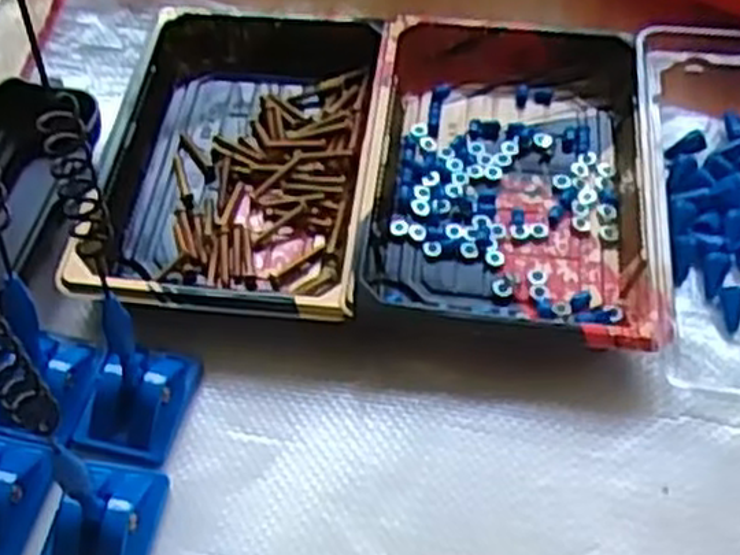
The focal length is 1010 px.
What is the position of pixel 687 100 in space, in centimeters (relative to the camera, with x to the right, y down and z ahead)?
(13.7, -7.7, 45.0)

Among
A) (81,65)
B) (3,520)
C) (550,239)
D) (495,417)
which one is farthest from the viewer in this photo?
(81,65)

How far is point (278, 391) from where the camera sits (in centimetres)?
36.0

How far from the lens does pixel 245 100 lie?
447mm

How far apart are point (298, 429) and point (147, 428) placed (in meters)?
0.052

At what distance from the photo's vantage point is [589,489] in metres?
0.334

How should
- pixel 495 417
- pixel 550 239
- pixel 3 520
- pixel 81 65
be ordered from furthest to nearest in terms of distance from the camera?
pixel 81 65 → pixel 550 239 → pixel 495 417 → pixel 3 520

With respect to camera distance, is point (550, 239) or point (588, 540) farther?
point (550, 239)

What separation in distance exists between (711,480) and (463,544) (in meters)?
0.085

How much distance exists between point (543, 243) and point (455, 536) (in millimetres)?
127

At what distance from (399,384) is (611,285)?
3.57 inches

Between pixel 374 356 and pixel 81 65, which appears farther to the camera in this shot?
pixel 81 65

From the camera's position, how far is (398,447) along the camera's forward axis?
1.124 feet

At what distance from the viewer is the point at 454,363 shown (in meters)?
0.360

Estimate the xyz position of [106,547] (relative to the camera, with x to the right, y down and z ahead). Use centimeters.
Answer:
(-8.3, 8.5, 31.2)

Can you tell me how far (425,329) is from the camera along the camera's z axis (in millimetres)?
363

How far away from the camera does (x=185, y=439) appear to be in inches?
13.65

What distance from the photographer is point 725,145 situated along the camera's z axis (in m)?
0.421

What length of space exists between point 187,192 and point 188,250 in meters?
0.033

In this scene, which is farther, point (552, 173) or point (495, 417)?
point (552, 173)

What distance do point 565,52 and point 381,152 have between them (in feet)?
0.347

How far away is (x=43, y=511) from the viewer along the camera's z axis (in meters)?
0.325

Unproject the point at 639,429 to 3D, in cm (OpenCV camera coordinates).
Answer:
(9.0, 5.1, 34.8)
